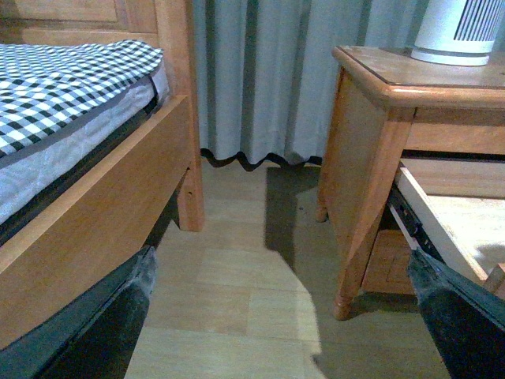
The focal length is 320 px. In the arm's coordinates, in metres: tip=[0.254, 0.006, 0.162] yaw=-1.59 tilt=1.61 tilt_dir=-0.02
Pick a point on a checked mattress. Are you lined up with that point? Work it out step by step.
Checked mattress: at (56, 88)
Going straight down, the gripper lands: below the image
Gap right in the image ≈ -0.226 m
Gap up in the image ≈ 0.283 m
Image right, in the arm's axes = (cos(yaw), sin(yaw)) = (cos(-1.59), sin(-1.59)) = (-0.019, -1.000)
Image up, in the arm's axes = (-sin(yaw), cos(yaw)) = (1.000, -0.019)
Move = gap right × image right + gap up × image up = -0.226 × (-0.019, -1.000) + 0.283 × (1.000, -0.019) = (0.287, 0.221) m
Target = tip + move = (0.254, 0.006) + (0.287, 0.221) = (0.541, 0.227) m
Distance to move = √(0.287² + 0.221²) = 0.362 m
Lined up (within 0.02 m)? 0.362 ≥ 0.02, so no
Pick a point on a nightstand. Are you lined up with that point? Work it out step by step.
Nightstand: at (372, 158)
Going straight down, the gripper lands: below the image
Gap right in the image ≈ 0.176 m
Gap up in the image ≈ 0.364 m
Image right, in the arm's axes = (cos(yaw), sin(yaw)) = (cos(-1.59), sin(-1.59)) = (-0.019, -1.000)
Image up, in the arm's axes = (-sin(yaw), cos(yaw)) = (1.000, -0.019)
Move = gap right × image right + gap up × image up = 0.176 × (-0.019, -1.000) + 0.364 × (1.000, -0.019) = (0.361, -0.183) m
Target = tip + move = (0.254, 0.006) + (0.361, -0.183) = (0.615, -0.177) m
Distance to move = √(0.361² + (-0.183)²) = 0.405 m
Lined up (within 0.02 m)? 0.405 ≥ 0.02, so no
